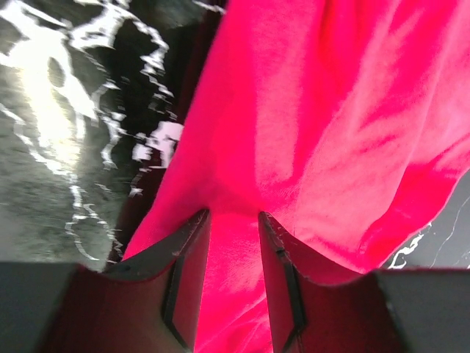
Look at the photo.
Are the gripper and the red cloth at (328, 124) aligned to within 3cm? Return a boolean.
False
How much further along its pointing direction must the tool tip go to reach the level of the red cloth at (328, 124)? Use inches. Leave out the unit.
1.1
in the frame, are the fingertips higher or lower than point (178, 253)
Higher
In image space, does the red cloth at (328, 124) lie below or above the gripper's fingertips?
Above
